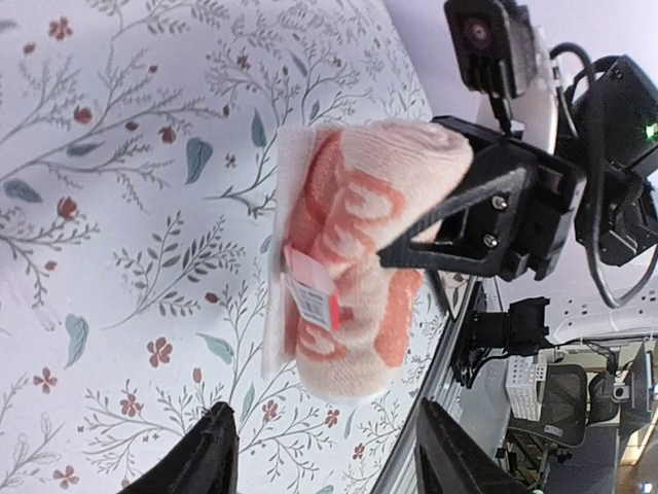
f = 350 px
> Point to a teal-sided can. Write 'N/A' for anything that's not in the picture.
N/A
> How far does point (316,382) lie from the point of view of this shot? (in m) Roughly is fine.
0.15 metres
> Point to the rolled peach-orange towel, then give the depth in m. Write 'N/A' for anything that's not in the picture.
(354,278), 0.13 metres
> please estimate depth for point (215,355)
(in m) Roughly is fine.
0.21 metres
